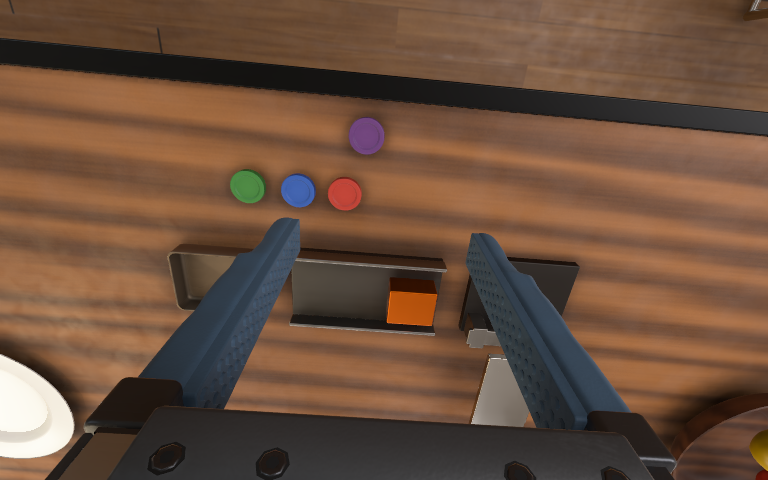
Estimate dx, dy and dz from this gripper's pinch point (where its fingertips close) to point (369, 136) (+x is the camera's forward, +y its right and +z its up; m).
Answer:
(0.225, -0.017, 0.117)

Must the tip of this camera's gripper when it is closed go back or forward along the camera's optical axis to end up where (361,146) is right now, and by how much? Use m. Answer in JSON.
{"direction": "forward", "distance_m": 0.229}

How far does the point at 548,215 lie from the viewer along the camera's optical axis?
443 millimetres

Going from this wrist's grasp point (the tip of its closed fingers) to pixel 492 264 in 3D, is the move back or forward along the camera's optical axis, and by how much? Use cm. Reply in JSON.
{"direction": "back", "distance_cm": 3.0}

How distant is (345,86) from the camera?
0.375 m

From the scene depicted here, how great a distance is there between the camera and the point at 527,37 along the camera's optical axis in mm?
1125

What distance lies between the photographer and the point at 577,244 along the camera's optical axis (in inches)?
18.12

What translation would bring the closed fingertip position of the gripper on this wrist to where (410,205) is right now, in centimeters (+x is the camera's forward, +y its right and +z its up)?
(26.9, 3.3, 4.4)

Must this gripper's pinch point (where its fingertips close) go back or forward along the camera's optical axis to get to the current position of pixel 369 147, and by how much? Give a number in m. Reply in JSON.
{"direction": "forward", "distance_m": 0.230}

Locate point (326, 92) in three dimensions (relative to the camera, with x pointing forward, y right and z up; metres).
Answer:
(0.377, -0.062, 0.159)

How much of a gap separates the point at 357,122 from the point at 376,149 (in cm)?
3.6

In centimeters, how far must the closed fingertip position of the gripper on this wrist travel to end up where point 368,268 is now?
29.5

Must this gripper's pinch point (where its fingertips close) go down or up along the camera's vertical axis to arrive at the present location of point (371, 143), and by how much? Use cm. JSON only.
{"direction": "up", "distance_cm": 11.0}

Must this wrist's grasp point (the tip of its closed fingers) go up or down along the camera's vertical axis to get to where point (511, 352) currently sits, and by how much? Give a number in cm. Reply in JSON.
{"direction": "down", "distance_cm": 3.4}

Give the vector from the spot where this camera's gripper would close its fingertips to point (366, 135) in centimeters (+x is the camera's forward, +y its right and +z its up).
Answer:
(22.4, -2.0, 11.8)

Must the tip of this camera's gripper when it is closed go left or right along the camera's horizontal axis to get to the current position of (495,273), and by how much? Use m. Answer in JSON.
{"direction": "right", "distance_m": 0.041}

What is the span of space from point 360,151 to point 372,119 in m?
0.037

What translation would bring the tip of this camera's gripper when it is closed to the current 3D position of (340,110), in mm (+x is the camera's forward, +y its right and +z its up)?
(222, -49, 145)

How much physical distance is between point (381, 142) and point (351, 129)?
3.6 cm

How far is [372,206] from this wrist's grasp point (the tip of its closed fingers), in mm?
273
